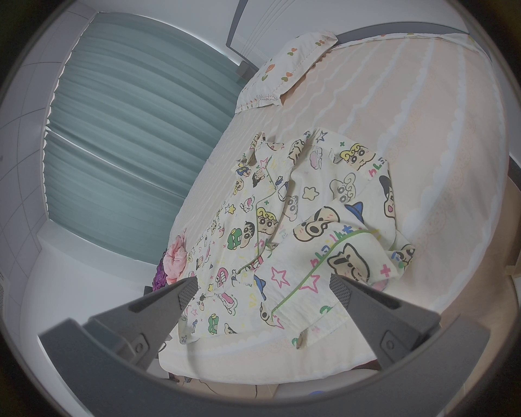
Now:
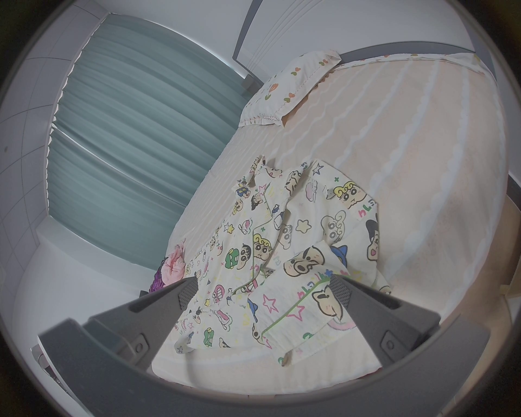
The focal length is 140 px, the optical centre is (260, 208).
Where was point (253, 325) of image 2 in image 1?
[260, 305]
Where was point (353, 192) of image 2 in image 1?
[361, 153]
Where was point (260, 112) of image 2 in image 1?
[257, 94]
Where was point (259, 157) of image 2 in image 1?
[258, 134]
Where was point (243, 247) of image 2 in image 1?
[246, 224]
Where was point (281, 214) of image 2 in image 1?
[285, 184]
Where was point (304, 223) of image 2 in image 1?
[311, 190]
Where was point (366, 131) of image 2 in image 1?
[367, 100]
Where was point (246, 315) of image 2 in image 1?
[252, 296]
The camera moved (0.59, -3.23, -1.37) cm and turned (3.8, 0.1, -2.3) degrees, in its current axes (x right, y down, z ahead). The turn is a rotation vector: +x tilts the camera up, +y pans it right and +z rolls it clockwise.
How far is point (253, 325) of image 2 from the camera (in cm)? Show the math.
In image 1: (260, 305)
Lens distortion: too large to triangulate
Estimated depth ~ 17.7 cm
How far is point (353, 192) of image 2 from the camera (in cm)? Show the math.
In image 1: (361, 153)
Lens distortion: too large to triangulate
Estimated depth ~ 16.0 cm
